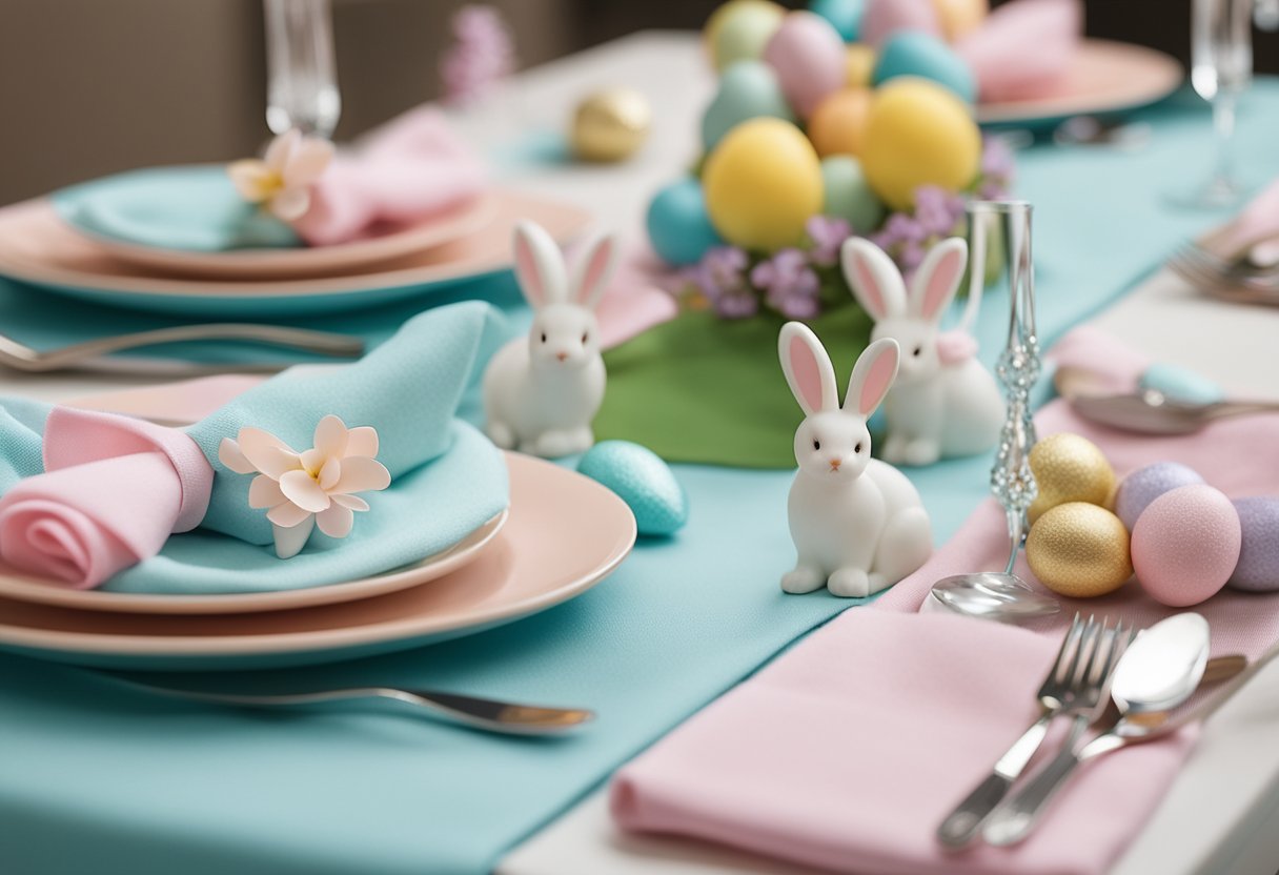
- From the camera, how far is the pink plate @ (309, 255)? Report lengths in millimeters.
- 1277 millimeters
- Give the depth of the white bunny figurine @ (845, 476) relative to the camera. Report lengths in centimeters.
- 94.9 centimeters
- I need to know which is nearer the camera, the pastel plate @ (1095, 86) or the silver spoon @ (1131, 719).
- The silver spoon
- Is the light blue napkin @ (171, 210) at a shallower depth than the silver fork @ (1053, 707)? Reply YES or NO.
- NO
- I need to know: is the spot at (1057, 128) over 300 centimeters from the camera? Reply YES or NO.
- NO
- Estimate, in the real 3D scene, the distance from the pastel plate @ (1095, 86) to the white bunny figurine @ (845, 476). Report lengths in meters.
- 0.834 meters
